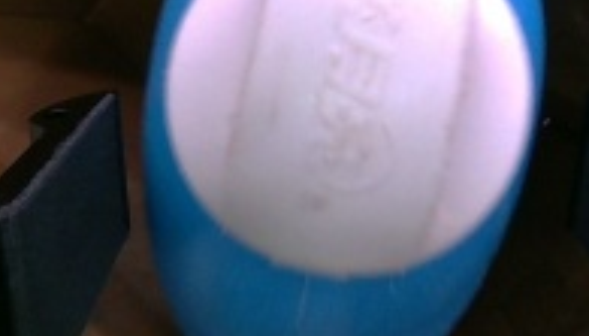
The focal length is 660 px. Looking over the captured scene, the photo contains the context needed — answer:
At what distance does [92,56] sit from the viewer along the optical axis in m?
0.211

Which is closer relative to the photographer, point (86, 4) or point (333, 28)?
point (333, 28)

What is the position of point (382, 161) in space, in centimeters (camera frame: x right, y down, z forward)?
(1.2, -0.1, 9.0)

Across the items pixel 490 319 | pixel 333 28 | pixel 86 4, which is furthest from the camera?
pixel 86 4

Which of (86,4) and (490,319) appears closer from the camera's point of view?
(490,319)

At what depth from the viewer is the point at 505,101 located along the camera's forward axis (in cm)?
8.9

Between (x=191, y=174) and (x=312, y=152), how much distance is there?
1.8 cm

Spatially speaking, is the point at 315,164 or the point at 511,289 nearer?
the point at 315,164

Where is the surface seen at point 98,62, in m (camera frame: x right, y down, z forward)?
(-0.064, -0.034, 0.210)

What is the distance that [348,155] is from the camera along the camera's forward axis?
3.54 inches

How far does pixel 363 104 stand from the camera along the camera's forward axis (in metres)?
0.088

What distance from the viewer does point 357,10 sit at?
8.7 cm

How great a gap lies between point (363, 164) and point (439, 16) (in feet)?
0.073

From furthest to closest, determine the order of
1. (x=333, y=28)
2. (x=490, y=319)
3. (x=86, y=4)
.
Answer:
(x=86, y=4) > (x=490, y=319) > (x=333, y=28)

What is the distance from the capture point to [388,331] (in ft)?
0.328

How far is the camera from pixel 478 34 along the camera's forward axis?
3.41 inches

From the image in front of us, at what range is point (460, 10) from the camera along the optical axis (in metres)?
0.086

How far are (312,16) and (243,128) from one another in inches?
0.72

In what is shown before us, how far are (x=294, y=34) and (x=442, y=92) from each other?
0.021m

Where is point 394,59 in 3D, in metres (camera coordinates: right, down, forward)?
(0.013, -0.015, 0.087)

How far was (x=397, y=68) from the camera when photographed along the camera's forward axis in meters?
0.087

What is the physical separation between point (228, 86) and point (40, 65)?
97 millimetres
